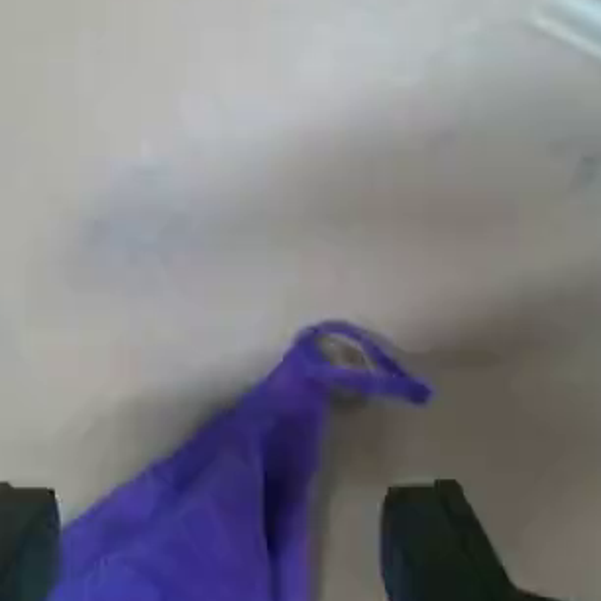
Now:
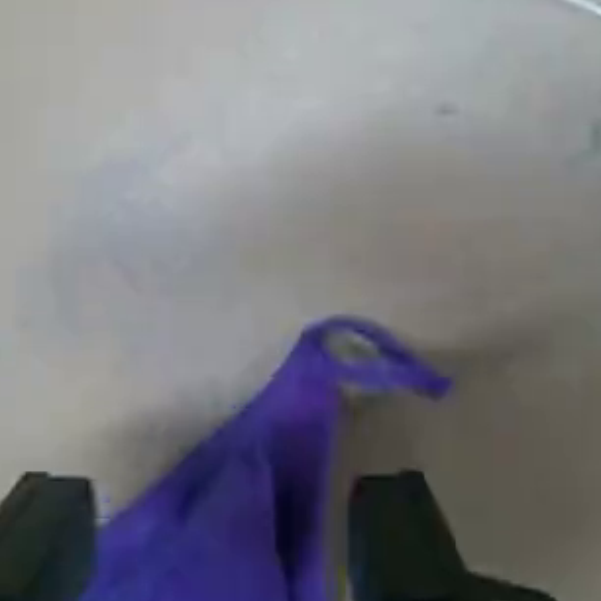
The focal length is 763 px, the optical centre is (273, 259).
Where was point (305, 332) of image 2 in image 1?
[299, 336]
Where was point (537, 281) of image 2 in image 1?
[519, 303]
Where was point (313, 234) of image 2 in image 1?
[313, 243]
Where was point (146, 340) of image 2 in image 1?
[151, 329]
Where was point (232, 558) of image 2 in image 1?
[218, 534]
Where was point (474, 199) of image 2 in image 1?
[466, 222]
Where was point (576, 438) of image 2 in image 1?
[543, 450]
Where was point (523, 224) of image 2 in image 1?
[511, 249]
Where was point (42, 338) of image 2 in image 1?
[54, 320]
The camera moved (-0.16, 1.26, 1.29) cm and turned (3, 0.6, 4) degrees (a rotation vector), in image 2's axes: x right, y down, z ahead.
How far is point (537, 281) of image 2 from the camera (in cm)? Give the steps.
Match in image 1: (519, 303)
Lens distortion: small
Without the rotation = (519, 303) rotated by (-3, -0.6, -4) degrees = (515, 326)
Disparity in y = 326 - 281 = 45 px
Pixels from centre = 326 - 259 = 67 px
Depth = (focal length · move down - pixels from centre · move ahead) / disparity = (763 · 1.26 - 67 · 1.29) / 45 = (961.38 - 86.43) / 45 = 874.95 / 45 = 19.4 cm
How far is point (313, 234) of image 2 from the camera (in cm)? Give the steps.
Match in image 1: (313, 243)
Lens distortion: small
Without the rotation = (313, 243) rotated by (-3, -0.6, -4) degrees = (305, 280)
Disparity in y = 280 - 234 = 46 px
Pixels from centre = 280 - 259 = 21 px
Depth = (focal length · move down - pixels from centre · move ahead) / disparity = (763 · 1.26 - 21 · 1.29) / 46 = (961.38 - 27.09) / 46 = 934.29 / 46 = 20.3 cm
